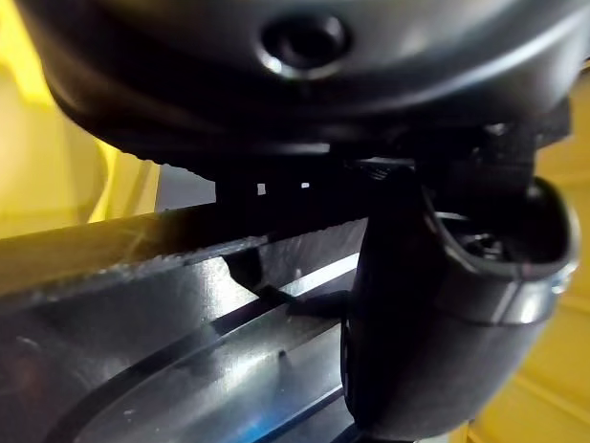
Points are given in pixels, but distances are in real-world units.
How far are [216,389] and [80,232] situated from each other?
0.209 feet

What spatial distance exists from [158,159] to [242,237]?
27mm

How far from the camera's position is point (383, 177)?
2.91 inches

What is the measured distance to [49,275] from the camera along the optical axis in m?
0.059

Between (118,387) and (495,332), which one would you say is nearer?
(495,332)

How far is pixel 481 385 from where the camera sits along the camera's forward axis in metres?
0.061

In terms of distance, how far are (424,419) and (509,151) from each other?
0.068 m

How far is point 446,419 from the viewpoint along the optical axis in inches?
2.76

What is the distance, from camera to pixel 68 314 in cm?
6.6

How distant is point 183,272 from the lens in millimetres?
75

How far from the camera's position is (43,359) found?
0.214 feet

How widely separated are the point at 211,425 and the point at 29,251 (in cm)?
8.0

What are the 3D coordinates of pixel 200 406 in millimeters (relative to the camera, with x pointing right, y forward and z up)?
(-31, 93, -61)

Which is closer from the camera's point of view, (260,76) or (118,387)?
(260,76)

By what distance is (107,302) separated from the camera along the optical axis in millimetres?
69

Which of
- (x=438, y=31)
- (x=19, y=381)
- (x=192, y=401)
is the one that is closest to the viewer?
(x=438, y=31)

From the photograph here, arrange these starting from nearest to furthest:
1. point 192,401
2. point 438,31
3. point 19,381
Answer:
1. point 438,31
2. point 19,381
3. point 192,401

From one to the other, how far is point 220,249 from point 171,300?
0.021m

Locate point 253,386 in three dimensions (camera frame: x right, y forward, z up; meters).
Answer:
(-0.015, 0.102, -0.060)

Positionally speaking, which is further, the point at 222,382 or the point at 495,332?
the point at 222,382

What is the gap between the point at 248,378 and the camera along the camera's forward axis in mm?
100

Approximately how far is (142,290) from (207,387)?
43 millimetres

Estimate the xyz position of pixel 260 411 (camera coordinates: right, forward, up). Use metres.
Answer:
(-0.013, 0.108, -0.074)
